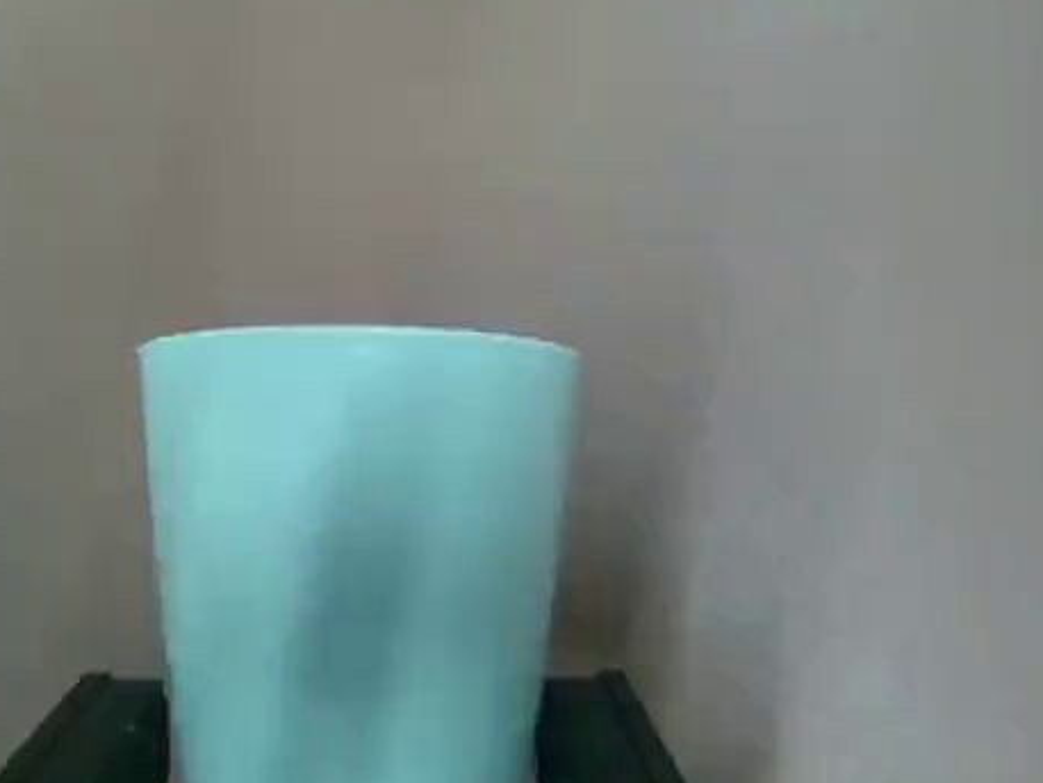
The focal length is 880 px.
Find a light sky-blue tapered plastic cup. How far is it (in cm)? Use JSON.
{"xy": [358, 479], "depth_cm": 11.8}
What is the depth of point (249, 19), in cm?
21.2
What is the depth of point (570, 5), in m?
0.198
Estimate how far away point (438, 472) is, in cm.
12.0
